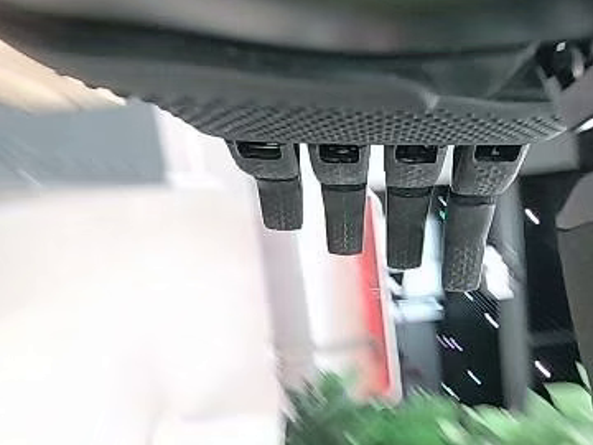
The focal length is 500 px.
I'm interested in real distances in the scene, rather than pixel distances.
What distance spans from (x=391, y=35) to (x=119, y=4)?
2.7 centimetres

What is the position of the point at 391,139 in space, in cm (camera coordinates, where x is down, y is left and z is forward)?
(-1.4, -1.7, 8.9)

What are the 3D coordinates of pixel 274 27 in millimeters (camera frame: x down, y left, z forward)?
(-19, 2, 55)

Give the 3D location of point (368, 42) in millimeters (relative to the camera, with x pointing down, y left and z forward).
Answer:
(-18, -8, 55)

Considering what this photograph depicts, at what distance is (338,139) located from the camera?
0.10 meters

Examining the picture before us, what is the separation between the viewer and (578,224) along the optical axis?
71 mm

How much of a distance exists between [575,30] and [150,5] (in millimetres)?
43

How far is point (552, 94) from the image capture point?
0.201 feet

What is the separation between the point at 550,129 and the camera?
0.07m

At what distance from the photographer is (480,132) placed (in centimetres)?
7.8

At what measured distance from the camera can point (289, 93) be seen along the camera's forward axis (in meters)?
0.07

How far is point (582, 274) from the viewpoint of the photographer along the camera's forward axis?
0.07 m

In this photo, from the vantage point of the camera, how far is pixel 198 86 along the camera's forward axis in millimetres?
66

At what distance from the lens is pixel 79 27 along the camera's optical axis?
6.0 centimetres
